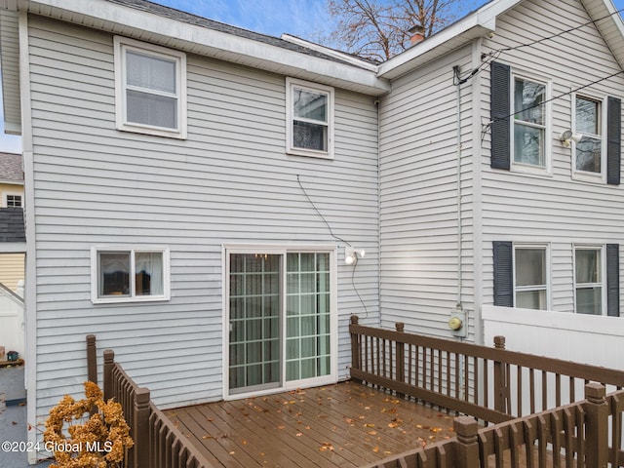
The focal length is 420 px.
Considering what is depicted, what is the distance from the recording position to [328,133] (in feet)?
20.9

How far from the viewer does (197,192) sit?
529 cm

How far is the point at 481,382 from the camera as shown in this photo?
498cm

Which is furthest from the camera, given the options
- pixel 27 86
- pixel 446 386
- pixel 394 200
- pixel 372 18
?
pixel 372 18

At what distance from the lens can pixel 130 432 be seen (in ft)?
10.5

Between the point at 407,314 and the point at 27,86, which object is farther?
the point at 407,314

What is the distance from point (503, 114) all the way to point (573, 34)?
7.91 feet

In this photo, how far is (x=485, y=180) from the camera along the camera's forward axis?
531cm

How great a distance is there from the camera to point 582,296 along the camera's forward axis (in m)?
6.40

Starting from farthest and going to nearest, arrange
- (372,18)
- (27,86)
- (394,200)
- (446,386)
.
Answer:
(372,18)
(394,200)
(446,386)
(27,86)

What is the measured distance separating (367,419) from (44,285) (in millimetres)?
3769

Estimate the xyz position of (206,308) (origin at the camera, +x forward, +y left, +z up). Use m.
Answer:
(5.30, 1.34, -0.95)

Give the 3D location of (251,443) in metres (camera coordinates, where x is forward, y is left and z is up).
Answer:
(4.15, 0.61, -2.08)

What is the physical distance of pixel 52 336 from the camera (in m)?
4.36

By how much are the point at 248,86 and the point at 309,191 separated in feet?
5.52

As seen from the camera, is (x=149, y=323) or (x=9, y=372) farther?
(x=9, y=372)

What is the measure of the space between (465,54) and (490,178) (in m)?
1.66

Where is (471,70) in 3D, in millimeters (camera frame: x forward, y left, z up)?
(5340, -2037, 2086)

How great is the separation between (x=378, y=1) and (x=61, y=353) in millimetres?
12789

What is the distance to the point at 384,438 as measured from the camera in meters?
4.24

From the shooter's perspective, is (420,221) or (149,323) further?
(420,221)

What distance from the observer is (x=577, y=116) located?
6.51 meters

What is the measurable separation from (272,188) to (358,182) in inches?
59.9
